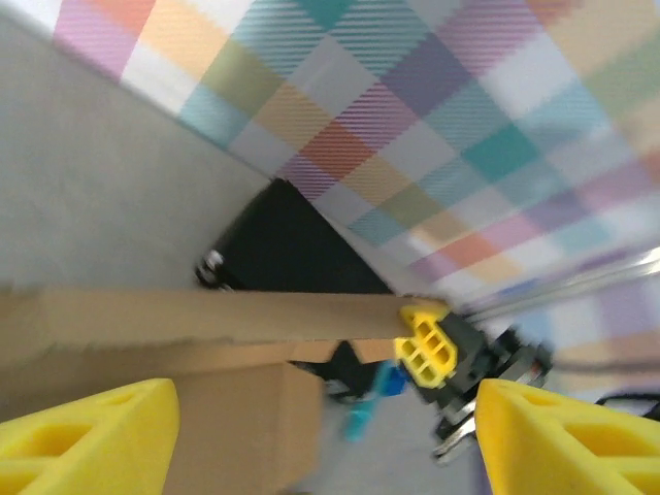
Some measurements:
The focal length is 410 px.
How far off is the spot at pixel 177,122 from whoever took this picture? 605 millimetres
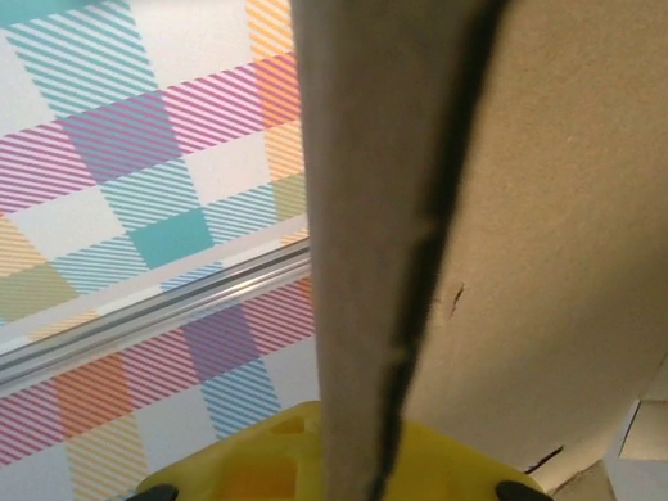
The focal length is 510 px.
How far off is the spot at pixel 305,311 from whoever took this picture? 718 millimetres
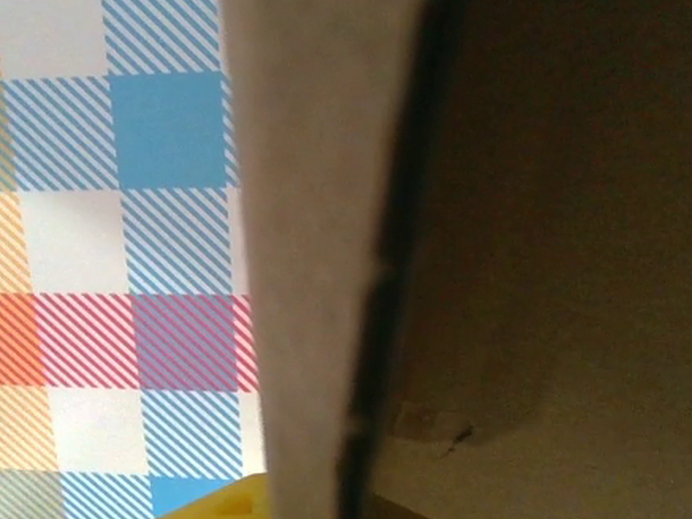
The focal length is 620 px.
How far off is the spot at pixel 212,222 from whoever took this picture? 487 millimetres
